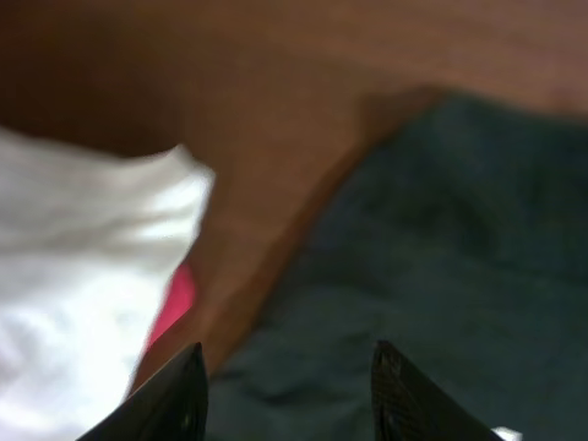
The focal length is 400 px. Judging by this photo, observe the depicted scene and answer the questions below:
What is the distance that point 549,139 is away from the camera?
25.0 centimetres

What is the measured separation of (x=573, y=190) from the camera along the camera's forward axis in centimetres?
24.3

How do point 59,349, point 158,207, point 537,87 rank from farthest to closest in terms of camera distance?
point 537,87
point 158,207
point 59,349

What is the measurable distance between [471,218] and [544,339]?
7.8 cm

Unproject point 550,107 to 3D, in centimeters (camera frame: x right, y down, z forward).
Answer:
(16.4, -7.3, 25.4)

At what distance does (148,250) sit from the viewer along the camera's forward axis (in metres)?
0.189

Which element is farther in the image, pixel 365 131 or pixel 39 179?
pixel 365 131

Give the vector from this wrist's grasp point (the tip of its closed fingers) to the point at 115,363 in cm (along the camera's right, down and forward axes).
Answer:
(-7.6, 2.8, 7.6)

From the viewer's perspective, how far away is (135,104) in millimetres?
251

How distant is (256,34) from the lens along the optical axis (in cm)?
26.3

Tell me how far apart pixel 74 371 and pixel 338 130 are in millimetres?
189

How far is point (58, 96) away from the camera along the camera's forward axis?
0.826 feet

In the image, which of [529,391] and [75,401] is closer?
[75,401]

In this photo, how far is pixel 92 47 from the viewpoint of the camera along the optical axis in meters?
0.260

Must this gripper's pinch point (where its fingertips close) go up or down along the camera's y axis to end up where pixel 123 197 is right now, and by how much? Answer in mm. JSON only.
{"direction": "up", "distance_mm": 45}

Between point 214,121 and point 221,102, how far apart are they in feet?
0.046

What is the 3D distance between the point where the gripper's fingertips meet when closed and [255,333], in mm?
130

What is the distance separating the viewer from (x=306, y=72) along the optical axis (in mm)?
257

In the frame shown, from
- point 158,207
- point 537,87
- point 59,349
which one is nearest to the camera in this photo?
point 59,349

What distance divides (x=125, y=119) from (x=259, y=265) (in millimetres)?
125

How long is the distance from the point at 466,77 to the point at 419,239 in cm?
11.3

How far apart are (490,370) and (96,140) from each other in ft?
0.878

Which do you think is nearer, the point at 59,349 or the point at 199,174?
the point at 59,349

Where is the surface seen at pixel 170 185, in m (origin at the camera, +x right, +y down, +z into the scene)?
(-0.064, -0.018, 0.206)

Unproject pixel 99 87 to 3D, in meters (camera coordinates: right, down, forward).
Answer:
(-0.125, -0.085, 0.253)

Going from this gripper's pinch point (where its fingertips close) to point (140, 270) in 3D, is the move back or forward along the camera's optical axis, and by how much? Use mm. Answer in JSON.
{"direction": "forward", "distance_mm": 87}

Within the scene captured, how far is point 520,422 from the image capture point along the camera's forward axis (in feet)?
0.693
